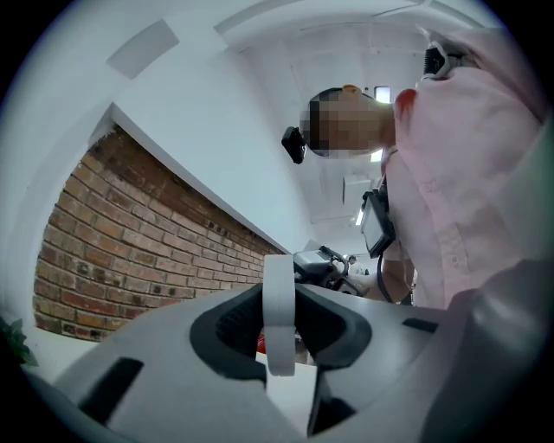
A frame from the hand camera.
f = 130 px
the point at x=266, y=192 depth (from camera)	1207mm.
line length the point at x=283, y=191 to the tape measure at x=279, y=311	1657mm.
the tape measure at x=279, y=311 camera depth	84mm.
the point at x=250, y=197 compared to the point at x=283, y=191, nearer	The point at x=250, y=197.
